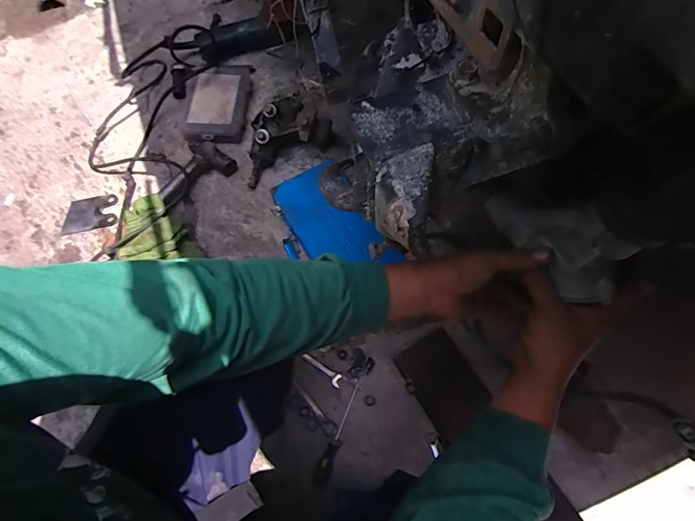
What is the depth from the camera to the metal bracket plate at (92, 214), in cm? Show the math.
Opposite edges: (61, 229), (117, 218)
Actual span parallel to the image plane ~ 12.7 cm
Span in the image = sqrt((117 - 61)**2 + (229 - 218)**2) = 57 px
Focal length ~ 390 px
Distance from the camera = focal length * actual span / span in the image = 390 * 12.7 / 57 = 86.9 cm
